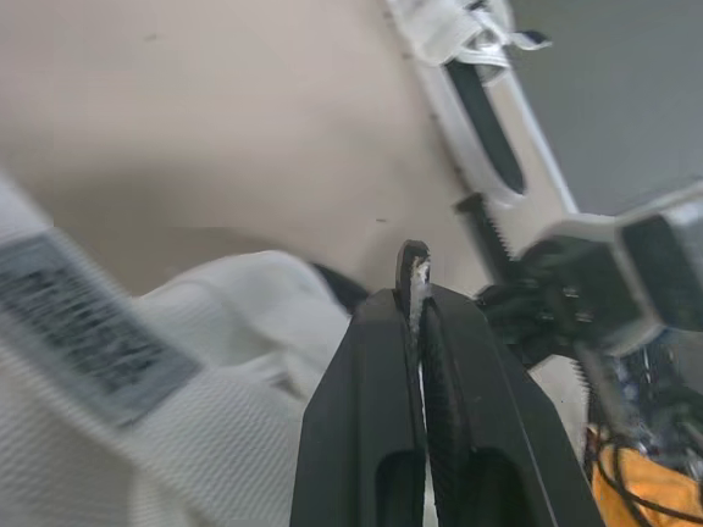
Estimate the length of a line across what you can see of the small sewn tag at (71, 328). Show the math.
Real size ≈ 1.7 cm
Endpoints: (39, 365), (107, 289)
Apparent size = sqrt((107 - 39)^2 + (365 - 289)^2) = 102 px
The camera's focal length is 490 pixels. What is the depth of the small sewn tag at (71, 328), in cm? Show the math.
Distance = focal length * real size / apparent size = 490 * 1.7 / 102 = 8.2 cm
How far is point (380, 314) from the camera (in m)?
0.082
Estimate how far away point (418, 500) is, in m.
0.060
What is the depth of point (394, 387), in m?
0.064
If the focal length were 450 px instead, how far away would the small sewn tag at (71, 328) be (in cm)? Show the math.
Distance = focal length * real size / apparent size = 450 * 1.7 / 102 = 7.5 cm
